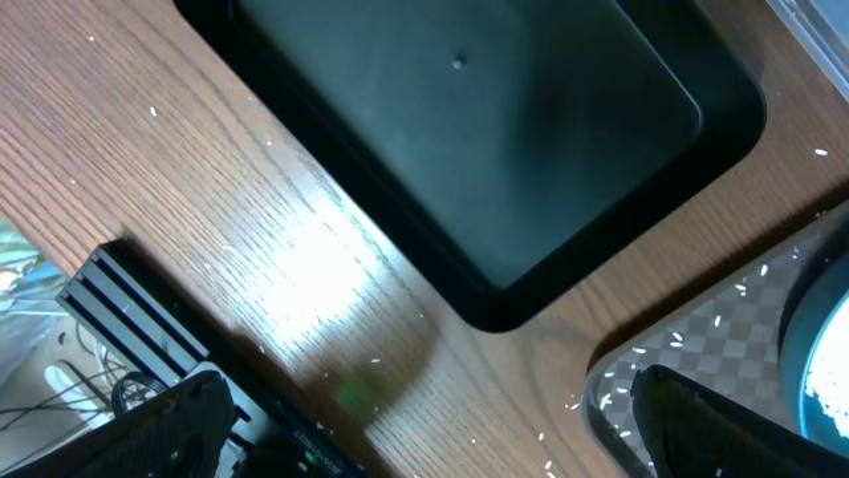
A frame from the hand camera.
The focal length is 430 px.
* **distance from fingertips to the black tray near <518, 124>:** 196 mm
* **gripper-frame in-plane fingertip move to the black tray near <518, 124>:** right: 53 mm, up: 22 mm
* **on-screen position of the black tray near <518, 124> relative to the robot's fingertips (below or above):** above
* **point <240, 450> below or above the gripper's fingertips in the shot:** below
